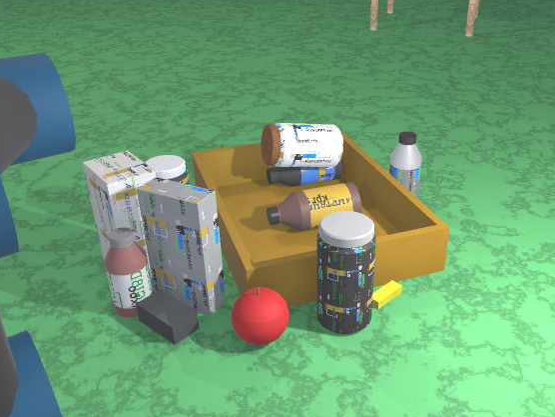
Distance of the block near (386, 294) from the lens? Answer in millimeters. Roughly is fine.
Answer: 777 millimeters.
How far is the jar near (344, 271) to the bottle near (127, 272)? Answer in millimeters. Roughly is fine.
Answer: 279 millimeters.
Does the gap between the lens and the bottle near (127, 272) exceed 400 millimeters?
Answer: Yes.
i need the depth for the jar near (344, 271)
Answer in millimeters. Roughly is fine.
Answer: 675 millimeters.
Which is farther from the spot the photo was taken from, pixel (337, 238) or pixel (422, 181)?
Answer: Pixel (422, 181).
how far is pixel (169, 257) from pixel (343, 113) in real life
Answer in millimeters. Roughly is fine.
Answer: 815 millimeters.
